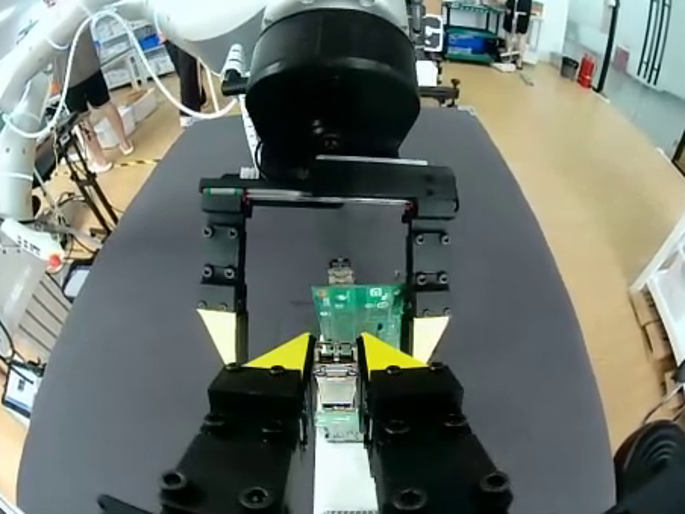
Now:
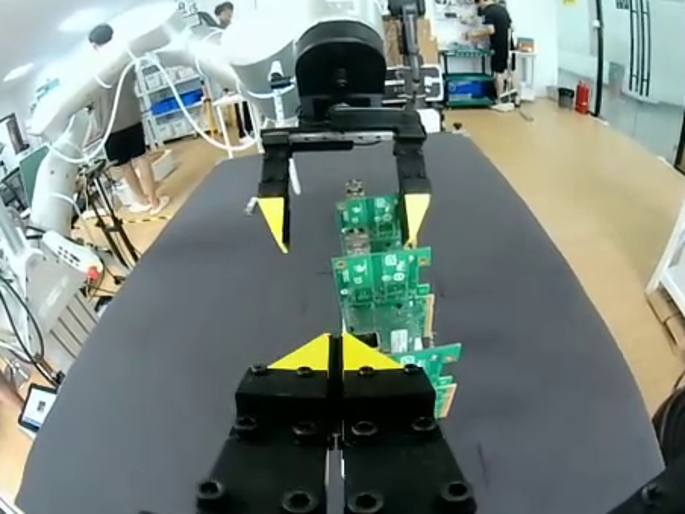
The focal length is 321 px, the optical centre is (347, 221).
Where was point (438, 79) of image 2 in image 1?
[439, 30]
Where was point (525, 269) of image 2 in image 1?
[527, 316]
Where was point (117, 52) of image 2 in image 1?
[70, 8]
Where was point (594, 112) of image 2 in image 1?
[597, 88]
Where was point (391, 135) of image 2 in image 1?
[406, 204]
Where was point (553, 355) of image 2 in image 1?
[540, 430]
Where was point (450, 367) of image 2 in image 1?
hidden
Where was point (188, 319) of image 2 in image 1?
[148, 346]
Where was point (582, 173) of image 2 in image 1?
[579, 151]
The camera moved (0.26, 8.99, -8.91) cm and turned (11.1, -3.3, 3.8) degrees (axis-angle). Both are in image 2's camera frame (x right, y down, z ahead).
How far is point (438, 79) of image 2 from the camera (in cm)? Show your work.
Match in image 1: (439, 30)
Lens distortion: too large to triangulate
Depth by eye ≈ 298.9 cm
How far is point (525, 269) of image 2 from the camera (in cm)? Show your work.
Match in image 1: (527, 316)
Lens distortion: too large to triangulate
Depth by eye ≈ 36.2 cm
